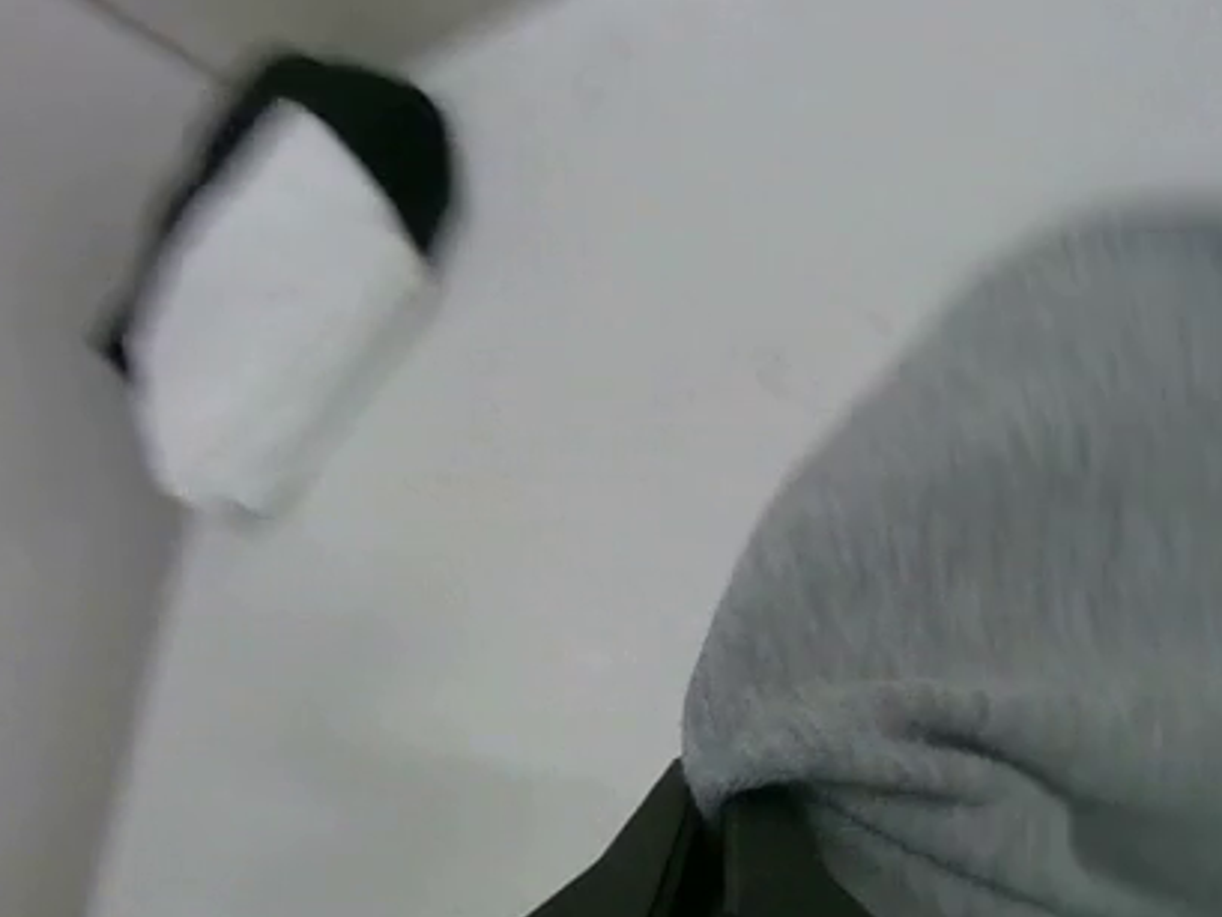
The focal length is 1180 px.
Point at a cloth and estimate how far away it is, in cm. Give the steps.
Pixel: (282, 288)
Endpoints: (169, 492), (389, 78)
Size in the image = √((389 - 169)² + (492 - 78)²) = 469 px
Actual size ≈ 23.2 cm
Distance from the camera = focal length × actual size / size in the image = 1180 × 23.2 / 469 = 58.4 cm
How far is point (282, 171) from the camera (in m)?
0.573
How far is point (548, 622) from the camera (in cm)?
43.0
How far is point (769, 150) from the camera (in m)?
0.418
